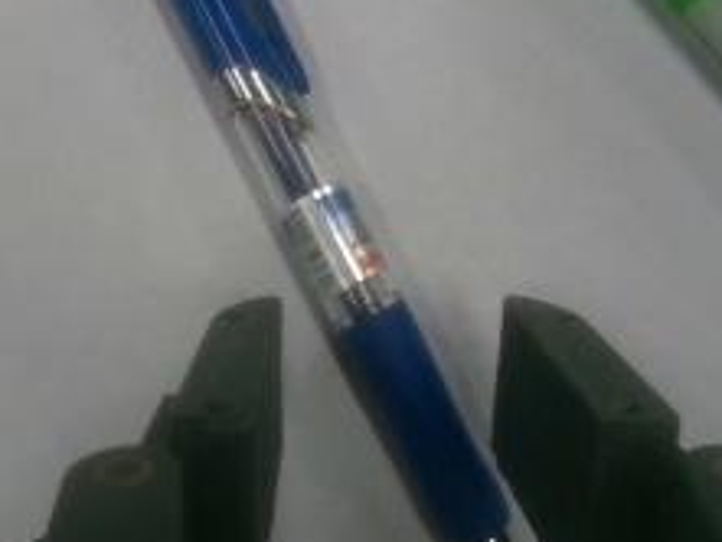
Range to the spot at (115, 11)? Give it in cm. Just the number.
11.8
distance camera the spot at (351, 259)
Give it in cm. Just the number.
11.2
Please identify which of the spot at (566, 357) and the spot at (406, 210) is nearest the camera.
spot at (566, 357)
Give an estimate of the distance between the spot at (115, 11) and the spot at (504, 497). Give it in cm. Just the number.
10.3
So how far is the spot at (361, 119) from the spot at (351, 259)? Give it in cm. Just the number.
2.5
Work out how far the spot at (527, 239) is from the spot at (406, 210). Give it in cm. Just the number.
2.1
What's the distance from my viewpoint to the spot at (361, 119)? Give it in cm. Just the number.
12.0
